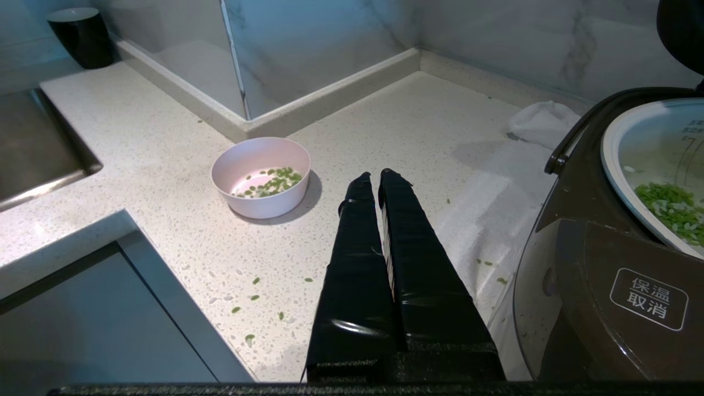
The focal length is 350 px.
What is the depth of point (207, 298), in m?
0.344
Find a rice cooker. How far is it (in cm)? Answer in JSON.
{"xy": [615, 286], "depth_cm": 13.1}
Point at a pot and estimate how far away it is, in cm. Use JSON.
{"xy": [654, 164], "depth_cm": 29.7}
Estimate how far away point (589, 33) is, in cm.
50.3
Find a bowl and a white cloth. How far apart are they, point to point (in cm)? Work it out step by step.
Bowl: pixel (262, 175), depth ≈ 47.2 cm
White cloth: pixel (542, 121), depth ≈ 50.8 cm
Gap in the image plane ≈ 40.6 cm
Depth gap = 50.8 - 47.2 = 3.6 cm
Straight-line distance = √(gap in the image plane² + depth gap²) = √(40.6² + 3.6²) = 40.8 cm
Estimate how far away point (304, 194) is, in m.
0.449
